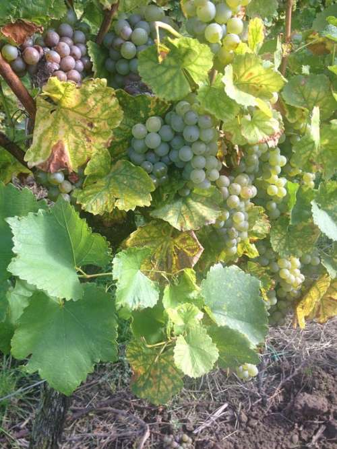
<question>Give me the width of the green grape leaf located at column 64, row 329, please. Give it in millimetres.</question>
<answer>106mm</answer>
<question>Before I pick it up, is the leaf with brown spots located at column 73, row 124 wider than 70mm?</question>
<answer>Yes</answer>
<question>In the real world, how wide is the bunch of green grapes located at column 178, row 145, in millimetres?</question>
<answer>92mm</answer>
